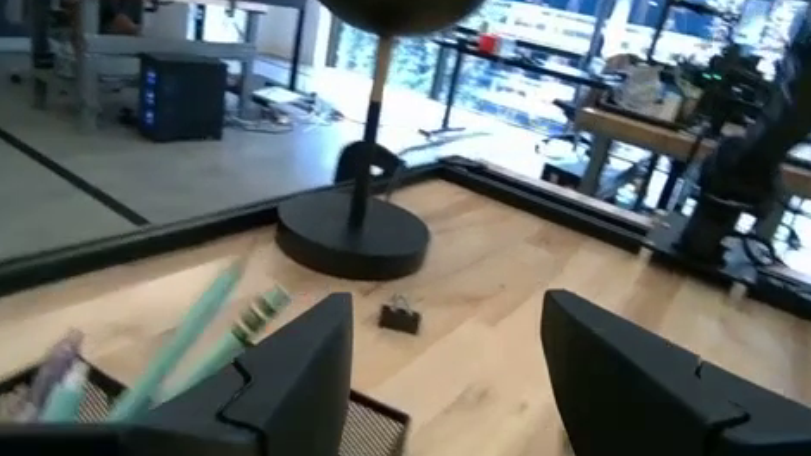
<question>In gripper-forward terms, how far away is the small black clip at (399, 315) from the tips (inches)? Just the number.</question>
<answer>11.3</answer>
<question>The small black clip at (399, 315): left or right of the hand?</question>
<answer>left</answer>
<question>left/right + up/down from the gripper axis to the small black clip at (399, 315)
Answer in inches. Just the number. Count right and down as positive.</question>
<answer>[-0.5, 6.3]</answer>
